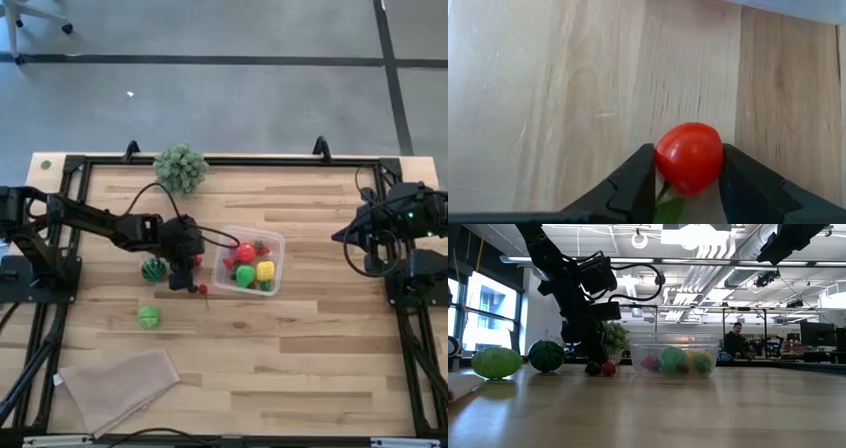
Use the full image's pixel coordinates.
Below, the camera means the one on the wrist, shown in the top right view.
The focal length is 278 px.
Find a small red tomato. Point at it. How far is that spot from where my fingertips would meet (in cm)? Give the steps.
Where the fingertips would meet: pixel (692, 158), depth ≈ 11.0 cm
Small red tomato: pixel (689, 157), depth ≈ 9.3 cm
Forward = object depth - fingertip depth = 9.3 - 11.0 = -1.7 cm
Right of the fingertips ≈ -0.2 cm
Down from the fingertips ≈ -0.3 cm
Total distance = √(forward² + right² + down²) = √((-1.7)² + (-0.2)² + (-0.3)²) = 1.7 cm
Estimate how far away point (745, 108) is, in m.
0.117
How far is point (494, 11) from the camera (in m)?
0.130
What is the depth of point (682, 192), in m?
0.098
